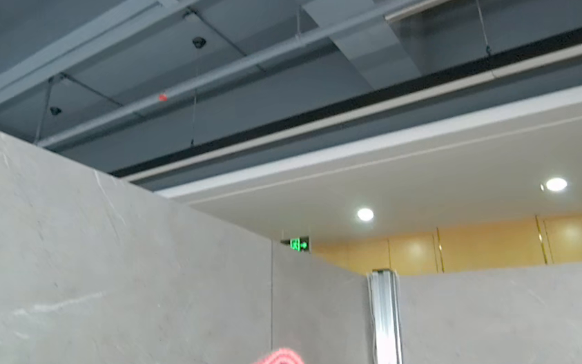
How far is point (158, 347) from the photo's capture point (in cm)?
38.3

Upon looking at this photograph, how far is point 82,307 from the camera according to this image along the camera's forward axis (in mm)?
329

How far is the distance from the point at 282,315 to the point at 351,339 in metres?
0.176

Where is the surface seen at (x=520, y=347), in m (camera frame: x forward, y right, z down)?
(0.656, 0.299, 0.199)

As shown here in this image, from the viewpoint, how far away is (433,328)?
0.720 metres

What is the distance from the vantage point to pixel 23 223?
0.300 m

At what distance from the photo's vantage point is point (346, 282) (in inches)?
27.69

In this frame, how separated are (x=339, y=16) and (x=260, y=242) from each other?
6.548 ft

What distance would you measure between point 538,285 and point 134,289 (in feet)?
1.779

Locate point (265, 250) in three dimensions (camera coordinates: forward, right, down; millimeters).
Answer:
(538, -31, 70)

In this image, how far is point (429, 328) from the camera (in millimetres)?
725

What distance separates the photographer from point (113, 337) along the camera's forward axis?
0.347 m

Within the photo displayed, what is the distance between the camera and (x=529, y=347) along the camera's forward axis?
65.1 centimetres

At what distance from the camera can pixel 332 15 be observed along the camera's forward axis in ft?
7.552

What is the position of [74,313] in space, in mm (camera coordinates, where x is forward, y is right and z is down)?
(322, -152, 85)

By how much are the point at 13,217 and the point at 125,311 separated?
0.112 meters
